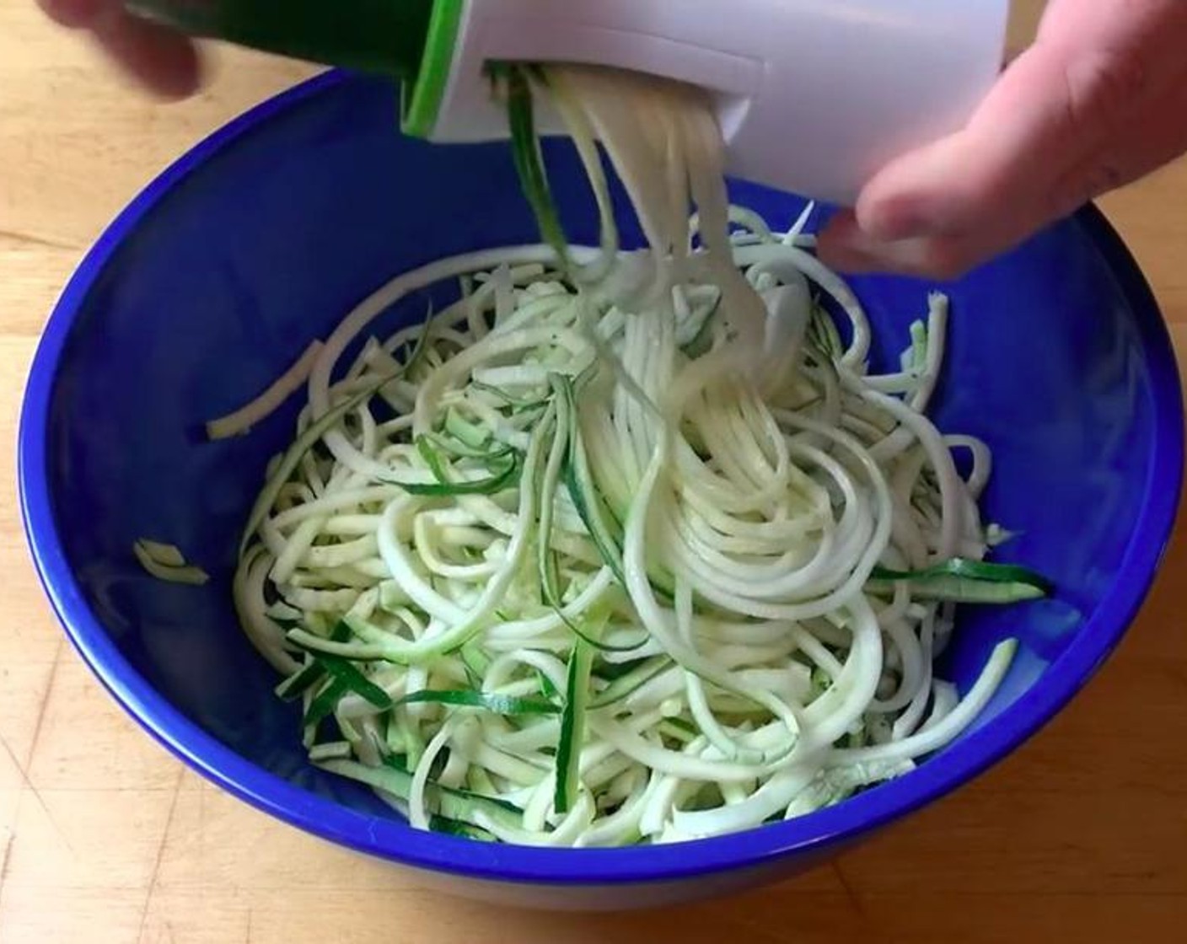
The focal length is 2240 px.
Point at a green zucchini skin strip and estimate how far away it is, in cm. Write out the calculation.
Location: (969, 581)
Edges: (872, 578), (1052, 586)
Size in the image = √((1052 - 872)² + (586 - 578)²) = 180 px
True size ≈ 4.5 cm
Distance = focal length × true size / size in the image = 2240 × 4.5 / 180 = 56.0 cm
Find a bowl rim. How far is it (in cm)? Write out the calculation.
Location: (582, 861)
Edges: (41, 578), (1105, 653)
Size in the image = √((1105 - 41)² + (653 - 578)²) = 1067 px
True size ≈ 22.8 cm
Distance = focal length × true size / size in the image = 2240 × 22.8 / 1067 = 47.9 cm
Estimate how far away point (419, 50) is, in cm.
47.4
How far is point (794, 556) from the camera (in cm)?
57.6
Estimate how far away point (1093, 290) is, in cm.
54.9
